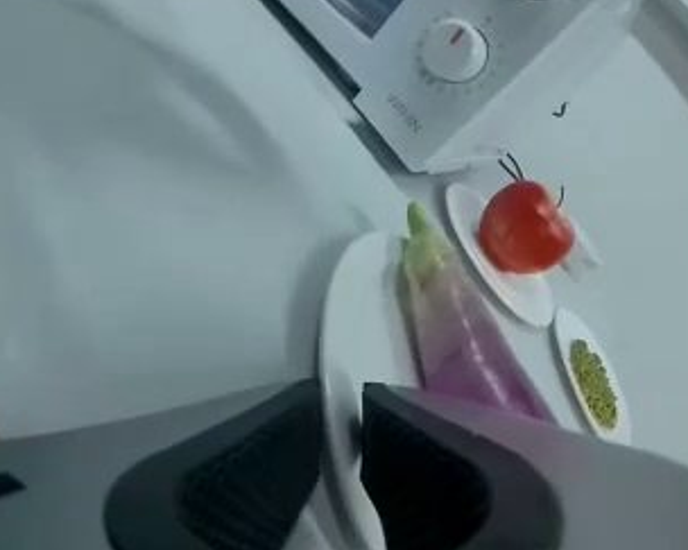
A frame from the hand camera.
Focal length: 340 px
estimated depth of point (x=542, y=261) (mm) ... 258
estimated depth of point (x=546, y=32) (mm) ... 154
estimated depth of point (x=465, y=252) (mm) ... 257
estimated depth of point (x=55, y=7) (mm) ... 124
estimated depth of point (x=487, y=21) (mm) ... 171
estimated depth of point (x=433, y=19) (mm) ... 191
